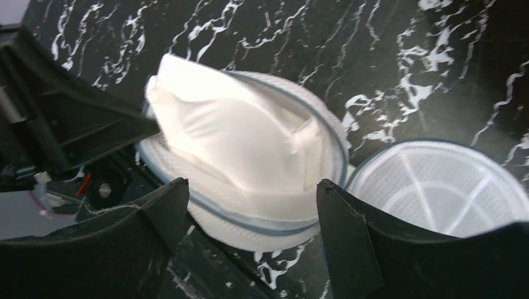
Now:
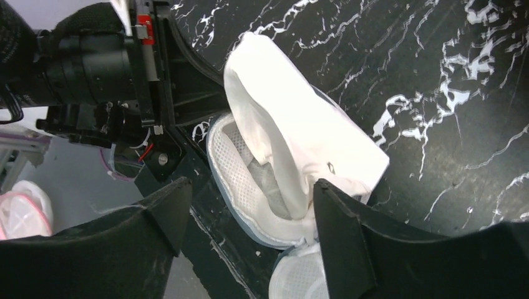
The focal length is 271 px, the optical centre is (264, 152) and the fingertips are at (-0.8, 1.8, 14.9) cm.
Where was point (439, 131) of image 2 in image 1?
[405, 130]
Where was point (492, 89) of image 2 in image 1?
[454, 80]
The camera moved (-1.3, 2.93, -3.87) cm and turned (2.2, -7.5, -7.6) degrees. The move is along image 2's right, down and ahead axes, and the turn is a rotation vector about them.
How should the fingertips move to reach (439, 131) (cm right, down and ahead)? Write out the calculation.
Same point in image 1: (405, 130)
Lens distortion: small
With the camera's turn undone = (405, 130) rotated by (-2.2, 7.5, 7.6) degrees = (455, 162)
Disparity in y = 162 - 131 = 31 px
Pixels from centre = 162 - 152 = 10 px
Depth = (focal length * move down - pixels from centre * move ahead) / disparity = (271 * 2.93 - 10 * (-3.87)) / 31 = (794.03 - (-38.7)) / 31 = 832.73 / 31 = 26.9 cm
Right of the camera = (x - centre x) * depth / focal length = (439 - 264) * 26.9 / 271 = 17.4 cm
Down from the camera = (y - centre y) * depth / focal length = (131 - 152) * 26.9 / 271 = -2.1 cm
From the fingertips = (right, down, depth) - fingertips = (17.4, -2.1, 26.9) - (-0.8, 1.8, 14.9) = (18.2, -3.9, 12.0) cm
Would the fingertips close on that exact spot? no
